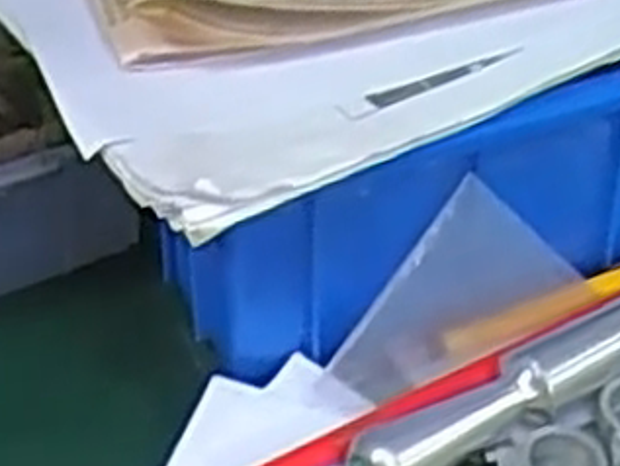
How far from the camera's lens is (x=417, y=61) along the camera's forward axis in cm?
39.5

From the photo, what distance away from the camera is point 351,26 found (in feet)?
1.331

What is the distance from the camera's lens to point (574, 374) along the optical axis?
0.403 metres

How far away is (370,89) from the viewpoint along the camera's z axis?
1.269 feet

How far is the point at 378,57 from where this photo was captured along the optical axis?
399 millimetres

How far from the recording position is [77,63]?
0.405 metres

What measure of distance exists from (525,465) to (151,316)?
133mm

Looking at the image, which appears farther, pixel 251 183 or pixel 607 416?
pixel 607 416

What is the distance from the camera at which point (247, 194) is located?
34.8 cm

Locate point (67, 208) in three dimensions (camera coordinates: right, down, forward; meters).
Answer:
(-0.079, -0.008, 0.439)

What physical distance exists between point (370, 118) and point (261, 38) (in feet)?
0.160

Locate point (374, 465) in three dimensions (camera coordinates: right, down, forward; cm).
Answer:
(1.8, 6.3, 37.0)

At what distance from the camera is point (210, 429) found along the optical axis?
1.302ft

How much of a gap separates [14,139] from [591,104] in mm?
180

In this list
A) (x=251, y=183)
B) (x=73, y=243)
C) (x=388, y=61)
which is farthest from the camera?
(x=73, y=243)

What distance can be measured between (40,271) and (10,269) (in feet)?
0.041

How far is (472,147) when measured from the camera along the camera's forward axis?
38.4 centimetres

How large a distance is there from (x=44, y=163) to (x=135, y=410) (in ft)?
0.269

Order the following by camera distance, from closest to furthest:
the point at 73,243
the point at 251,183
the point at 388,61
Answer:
the point at 251,183, the point at 388,61, the point at 73,243

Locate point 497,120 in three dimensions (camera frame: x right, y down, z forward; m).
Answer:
(0.054, -0.032, 0.384)

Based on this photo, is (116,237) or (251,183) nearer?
(251,183)

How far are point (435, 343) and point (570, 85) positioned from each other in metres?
0.092

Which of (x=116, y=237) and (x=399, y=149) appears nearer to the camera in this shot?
(x=399, y=149)
